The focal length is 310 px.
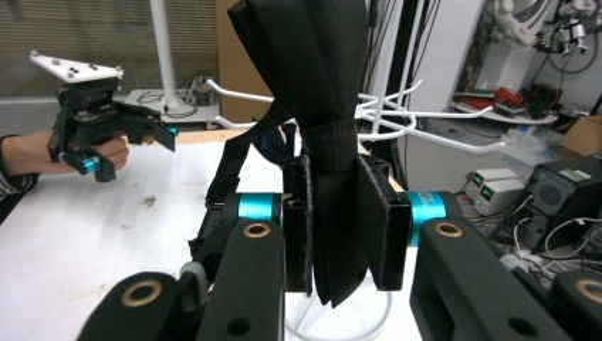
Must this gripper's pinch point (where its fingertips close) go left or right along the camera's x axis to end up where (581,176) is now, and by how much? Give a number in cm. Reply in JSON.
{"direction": "right", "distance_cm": 108.1}

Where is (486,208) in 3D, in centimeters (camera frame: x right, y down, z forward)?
(91.6, 18.9, 151.8)

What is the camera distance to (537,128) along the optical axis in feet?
8.219

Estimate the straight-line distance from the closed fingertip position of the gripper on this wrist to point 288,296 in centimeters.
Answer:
25.0

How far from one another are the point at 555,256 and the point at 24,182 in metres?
1.771

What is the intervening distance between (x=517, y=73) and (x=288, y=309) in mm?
3075

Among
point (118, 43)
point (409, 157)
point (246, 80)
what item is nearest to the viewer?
point (246, 80)

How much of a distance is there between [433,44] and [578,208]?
4.878 feet

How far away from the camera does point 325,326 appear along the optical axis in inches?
11.85

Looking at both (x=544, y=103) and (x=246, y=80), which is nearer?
(x=246, y=80)

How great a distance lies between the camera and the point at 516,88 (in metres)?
2.659

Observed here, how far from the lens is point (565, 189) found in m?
1.179

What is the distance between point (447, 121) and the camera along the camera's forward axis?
2.731m

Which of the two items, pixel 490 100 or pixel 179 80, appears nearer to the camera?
pixel 179 80

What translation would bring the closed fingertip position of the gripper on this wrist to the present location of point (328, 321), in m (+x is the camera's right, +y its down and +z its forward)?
(0.019, 0.144, 0.193)

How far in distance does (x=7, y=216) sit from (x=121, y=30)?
2.376 metres

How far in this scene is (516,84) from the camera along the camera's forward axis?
264.3 centimetres

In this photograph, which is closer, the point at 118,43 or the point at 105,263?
the point at 105,263

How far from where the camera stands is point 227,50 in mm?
1854

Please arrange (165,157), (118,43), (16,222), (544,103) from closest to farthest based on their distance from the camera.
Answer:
(16,222), (165,157), (118,43), (544,103)

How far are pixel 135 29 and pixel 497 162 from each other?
9.219ft

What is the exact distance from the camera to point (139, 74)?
2.467 m

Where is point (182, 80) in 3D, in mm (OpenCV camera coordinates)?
(-862, -651, 2236)

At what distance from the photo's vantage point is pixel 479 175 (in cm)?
160.4

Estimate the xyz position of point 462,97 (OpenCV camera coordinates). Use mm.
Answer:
(1397, -629, 2665)

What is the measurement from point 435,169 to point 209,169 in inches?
71.33

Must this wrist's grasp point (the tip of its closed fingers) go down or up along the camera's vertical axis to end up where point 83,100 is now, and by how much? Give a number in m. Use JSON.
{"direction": "up", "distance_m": 0.089}
